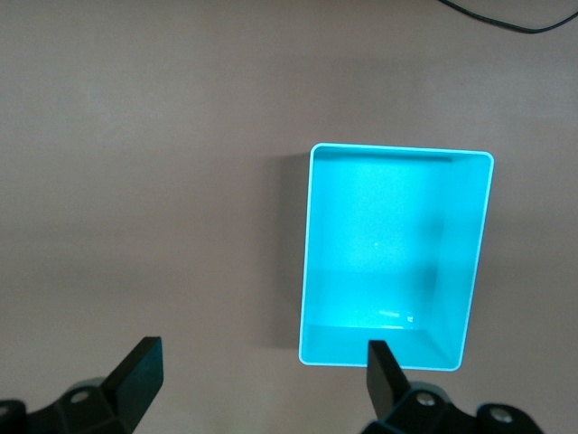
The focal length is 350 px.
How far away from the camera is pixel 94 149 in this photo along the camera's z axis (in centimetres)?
55.2

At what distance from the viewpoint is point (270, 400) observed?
0.65 m

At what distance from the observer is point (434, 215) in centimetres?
56.9

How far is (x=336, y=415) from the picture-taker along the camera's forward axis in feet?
2.14

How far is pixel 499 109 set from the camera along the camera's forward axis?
0.53 m

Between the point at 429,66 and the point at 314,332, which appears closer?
the point at 429,66

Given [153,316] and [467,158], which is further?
[153,316]

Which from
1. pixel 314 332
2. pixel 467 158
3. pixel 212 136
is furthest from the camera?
pixel 314 332

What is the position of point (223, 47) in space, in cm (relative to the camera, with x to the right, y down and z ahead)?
(-10.1, -25.5, 51.8)

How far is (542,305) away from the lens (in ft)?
1.97

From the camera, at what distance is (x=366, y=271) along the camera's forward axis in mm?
591

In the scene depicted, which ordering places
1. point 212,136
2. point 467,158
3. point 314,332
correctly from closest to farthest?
1. point 467,158
2. point 212,136
3. point 314,332

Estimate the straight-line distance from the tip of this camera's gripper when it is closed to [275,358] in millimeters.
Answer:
502

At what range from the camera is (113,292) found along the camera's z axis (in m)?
0.60

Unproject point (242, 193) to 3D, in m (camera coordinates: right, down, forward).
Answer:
(-0.078, -0.041, 0.564)

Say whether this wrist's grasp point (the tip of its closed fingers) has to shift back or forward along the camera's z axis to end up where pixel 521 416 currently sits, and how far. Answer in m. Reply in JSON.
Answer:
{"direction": "back", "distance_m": 0.069}

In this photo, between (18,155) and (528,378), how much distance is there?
0.96 meters

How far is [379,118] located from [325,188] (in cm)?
13.5

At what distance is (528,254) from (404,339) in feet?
0.83

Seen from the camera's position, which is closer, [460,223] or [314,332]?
[460,223]

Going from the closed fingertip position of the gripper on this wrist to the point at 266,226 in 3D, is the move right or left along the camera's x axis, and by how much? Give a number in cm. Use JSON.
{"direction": "left", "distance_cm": 2.9}

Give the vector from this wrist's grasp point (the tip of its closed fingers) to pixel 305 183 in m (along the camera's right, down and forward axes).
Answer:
(0.034, -0.116, 0.397)

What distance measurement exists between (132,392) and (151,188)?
0.49 meters

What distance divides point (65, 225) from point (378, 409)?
2.006ft

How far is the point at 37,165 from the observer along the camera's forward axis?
558 mm

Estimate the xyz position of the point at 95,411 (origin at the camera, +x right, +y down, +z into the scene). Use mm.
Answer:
(-56, 55, 99)

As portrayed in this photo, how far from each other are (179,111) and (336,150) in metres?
0.25
